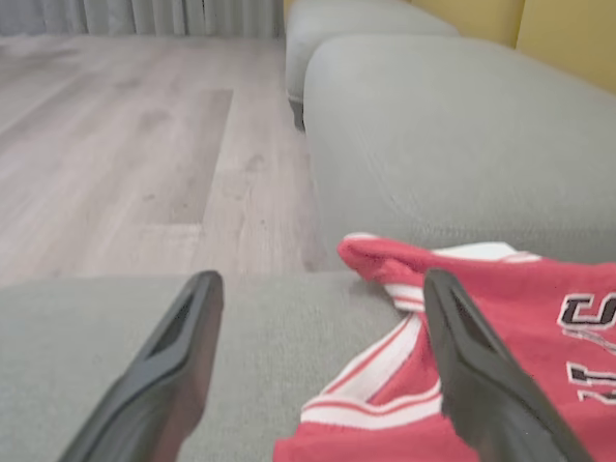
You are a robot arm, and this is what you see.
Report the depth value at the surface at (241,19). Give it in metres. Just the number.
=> 3.32
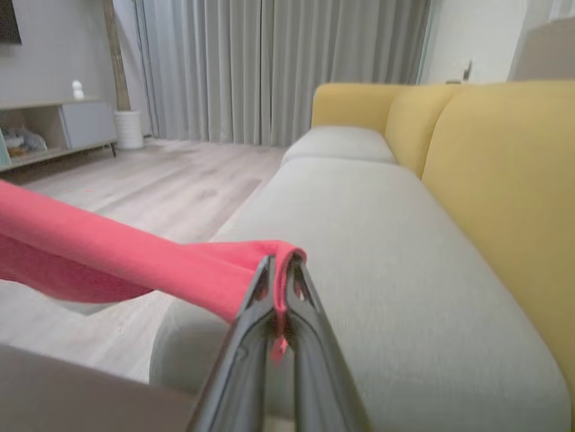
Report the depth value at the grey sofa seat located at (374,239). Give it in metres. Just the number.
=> 0.59
